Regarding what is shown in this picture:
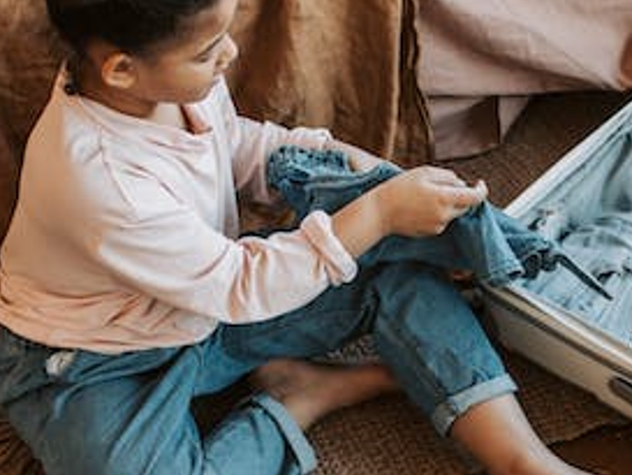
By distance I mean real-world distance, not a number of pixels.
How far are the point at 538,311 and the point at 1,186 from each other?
51cm

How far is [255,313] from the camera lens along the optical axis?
1.13 metres

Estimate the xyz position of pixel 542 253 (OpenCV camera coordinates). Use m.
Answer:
(0.21, 0.01, 1.26)

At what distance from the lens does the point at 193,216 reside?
3.61 ft

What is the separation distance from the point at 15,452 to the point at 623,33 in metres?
0.78

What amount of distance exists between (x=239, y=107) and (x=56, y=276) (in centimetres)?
34

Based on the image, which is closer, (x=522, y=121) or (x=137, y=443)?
(x=137, y=443)

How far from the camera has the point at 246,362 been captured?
1310 millimetres

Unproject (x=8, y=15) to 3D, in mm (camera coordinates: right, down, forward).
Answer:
(-267, -194, 1262)

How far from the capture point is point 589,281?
1.31 metres

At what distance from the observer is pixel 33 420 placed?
1213mm

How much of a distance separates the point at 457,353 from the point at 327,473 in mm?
171

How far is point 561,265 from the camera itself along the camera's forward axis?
1.32 metres

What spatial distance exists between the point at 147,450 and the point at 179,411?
0.05 metres

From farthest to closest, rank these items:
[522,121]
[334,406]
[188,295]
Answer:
[522,121], [334,406], [188,295]

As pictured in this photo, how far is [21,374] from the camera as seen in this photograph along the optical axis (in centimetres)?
121

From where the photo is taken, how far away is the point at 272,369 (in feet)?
4.35

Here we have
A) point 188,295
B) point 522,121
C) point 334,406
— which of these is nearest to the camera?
point 188,295

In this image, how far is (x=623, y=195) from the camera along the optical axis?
145 cm

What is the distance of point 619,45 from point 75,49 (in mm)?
706

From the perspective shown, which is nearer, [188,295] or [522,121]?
[188,295]

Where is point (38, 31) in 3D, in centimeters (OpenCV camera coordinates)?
(-25, -18, 129)
